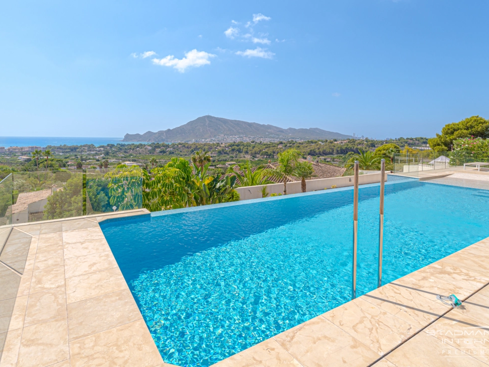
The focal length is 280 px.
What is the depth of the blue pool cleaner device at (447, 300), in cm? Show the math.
Edges: (437, 295), (461, 304)
Actual size ≈ 27.6 cm
Apparent size = sqrt((461 - 437)^2 + (304 - 295)^2) = 26 px
Depth = focal length * actual size / apparent size = 280 * 27.6 / 26 = 297.2 cm
